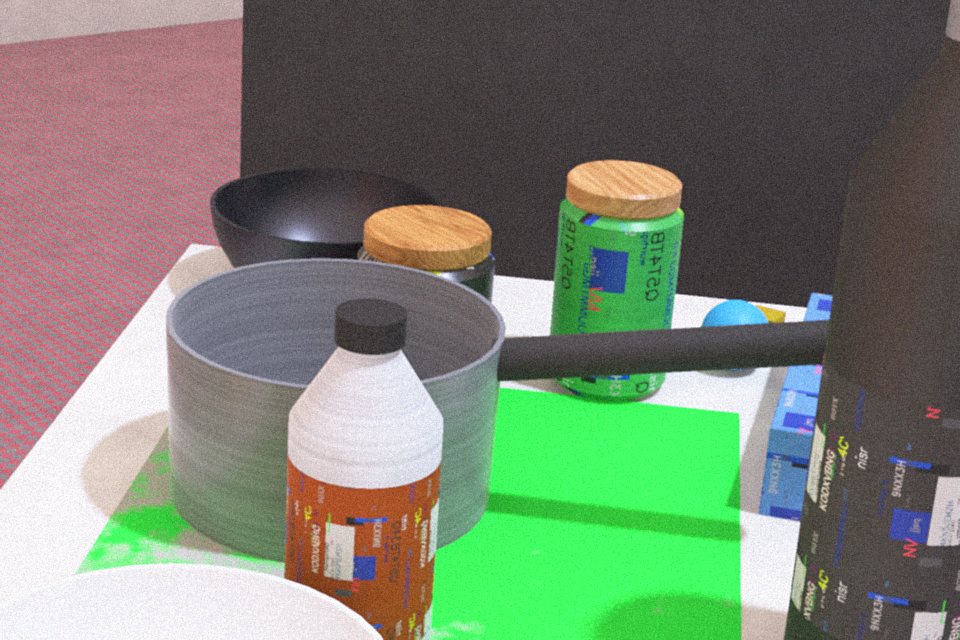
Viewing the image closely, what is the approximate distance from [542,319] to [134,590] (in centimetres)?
48.4

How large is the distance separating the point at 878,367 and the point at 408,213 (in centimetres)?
41.0

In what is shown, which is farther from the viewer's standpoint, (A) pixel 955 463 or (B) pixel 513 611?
(B) pixel 513 611

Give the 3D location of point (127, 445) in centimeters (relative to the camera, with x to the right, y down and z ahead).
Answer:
(-18.9, 6.7, 104.1)

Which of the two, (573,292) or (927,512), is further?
(573,292)

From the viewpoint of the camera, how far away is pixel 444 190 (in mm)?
1491

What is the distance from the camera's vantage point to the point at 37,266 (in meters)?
2.998

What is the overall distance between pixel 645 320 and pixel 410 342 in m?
0.143

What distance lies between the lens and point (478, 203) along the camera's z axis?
149.1 cm

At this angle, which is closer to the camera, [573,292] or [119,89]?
[573,292]

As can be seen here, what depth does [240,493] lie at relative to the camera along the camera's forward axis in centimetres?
92.9

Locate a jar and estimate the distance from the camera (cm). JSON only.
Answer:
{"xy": [616, 262], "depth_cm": 109.4}

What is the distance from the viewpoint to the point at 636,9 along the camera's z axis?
55.92 inches

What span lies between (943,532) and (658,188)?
353 millimetres

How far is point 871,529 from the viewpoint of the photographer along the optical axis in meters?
0.802

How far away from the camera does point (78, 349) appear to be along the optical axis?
2719 mm

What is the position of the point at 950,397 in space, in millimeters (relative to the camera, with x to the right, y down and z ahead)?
(187, 31, 772)

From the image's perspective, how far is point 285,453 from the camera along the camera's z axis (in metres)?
0.912
